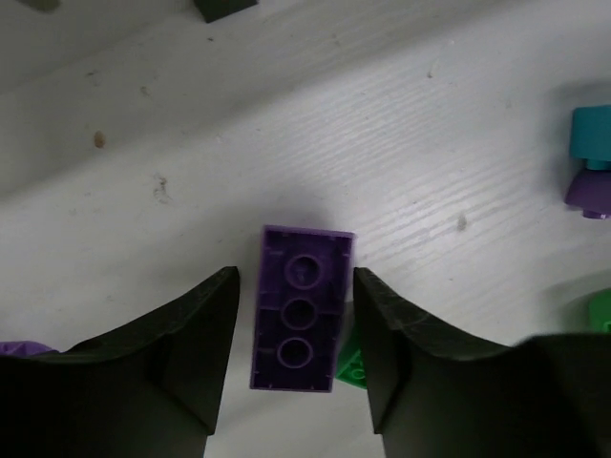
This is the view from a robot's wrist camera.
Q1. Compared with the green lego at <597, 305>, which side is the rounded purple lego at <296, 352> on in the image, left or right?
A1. left

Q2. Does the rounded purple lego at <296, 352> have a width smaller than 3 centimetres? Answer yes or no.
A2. yes

